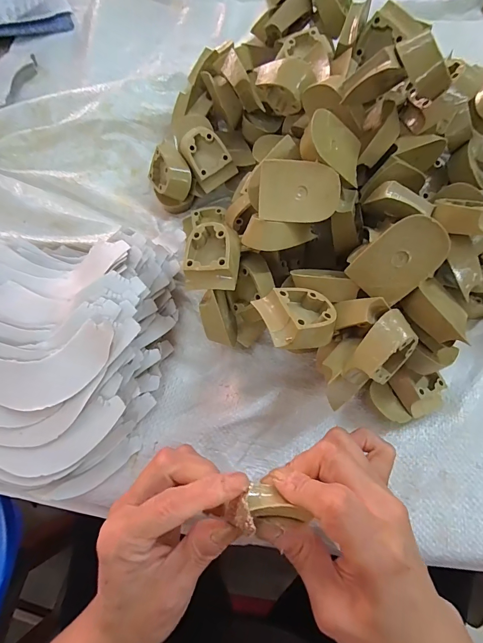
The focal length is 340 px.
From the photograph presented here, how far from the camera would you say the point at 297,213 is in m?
0.251

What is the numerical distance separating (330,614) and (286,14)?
48.7 centimetres

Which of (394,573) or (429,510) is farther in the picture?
(429,510)

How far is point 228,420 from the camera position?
27.5 centimetres

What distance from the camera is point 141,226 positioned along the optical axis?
0.355 metres

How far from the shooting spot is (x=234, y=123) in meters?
0.363

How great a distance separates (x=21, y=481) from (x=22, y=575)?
0.375m

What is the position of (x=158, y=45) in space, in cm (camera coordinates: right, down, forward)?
(-11.4, -37.7, 46.4)

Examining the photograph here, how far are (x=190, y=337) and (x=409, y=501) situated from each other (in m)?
0.224

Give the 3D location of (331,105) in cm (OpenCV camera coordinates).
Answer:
(7.1, -17.1, 26.8)

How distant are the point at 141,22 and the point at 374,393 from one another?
56.7cm

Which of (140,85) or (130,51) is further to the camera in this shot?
(130,51)

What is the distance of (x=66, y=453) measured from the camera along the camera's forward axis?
247 mm

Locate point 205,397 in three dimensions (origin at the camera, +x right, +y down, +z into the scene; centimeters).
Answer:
(-3.1, 6.5, 28.7)

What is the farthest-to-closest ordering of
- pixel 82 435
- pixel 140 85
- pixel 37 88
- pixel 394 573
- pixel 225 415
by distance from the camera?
pixel 37 88
pixel 140 85
pixel 225 415
pixel 82 435
pixel 394 573

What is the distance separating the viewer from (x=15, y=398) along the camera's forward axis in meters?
0.243

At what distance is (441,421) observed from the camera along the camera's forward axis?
0.279m

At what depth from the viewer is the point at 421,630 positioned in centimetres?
16.1

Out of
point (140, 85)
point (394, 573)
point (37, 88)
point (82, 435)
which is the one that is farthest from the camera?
point (37, 88)

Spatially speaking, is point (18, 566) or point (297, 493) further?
point (18, 566)

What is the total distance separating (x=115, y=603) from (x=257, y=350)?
0.652 ft

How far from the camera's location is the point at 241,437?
11.00 inches

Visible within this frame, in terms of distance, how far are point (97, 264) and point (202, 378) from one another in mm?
127
